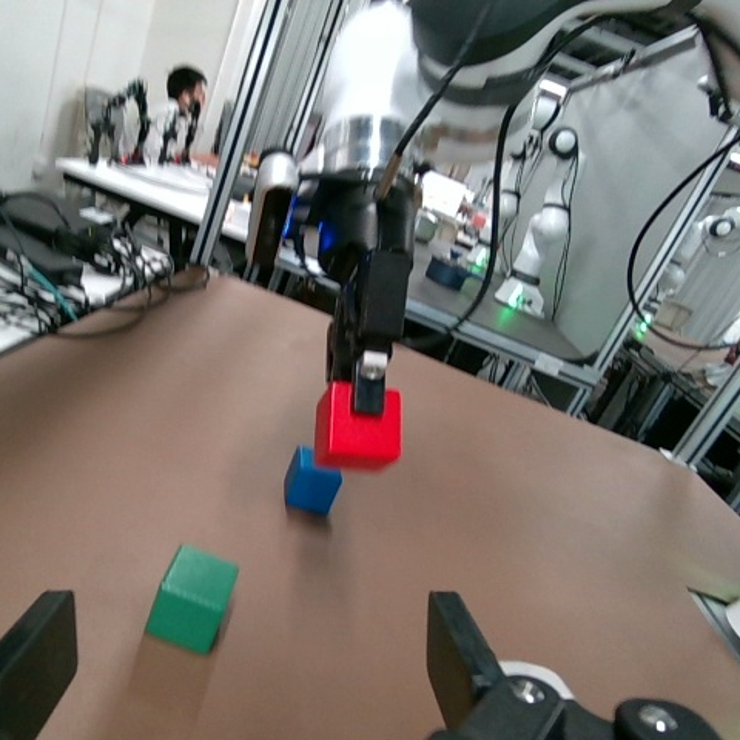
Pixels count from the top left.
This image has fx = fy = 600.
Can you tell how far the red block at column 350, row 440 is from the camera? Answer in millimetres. Roughly 464 millimetres
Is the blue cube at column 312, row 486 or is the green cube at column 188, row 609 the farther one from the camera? The blue cube
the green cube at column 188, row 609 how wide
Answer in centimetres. Roughly 4.9 centimetres
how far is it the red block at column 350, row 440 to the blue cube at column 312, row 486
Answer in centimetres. Roughly 17.7 centimetres
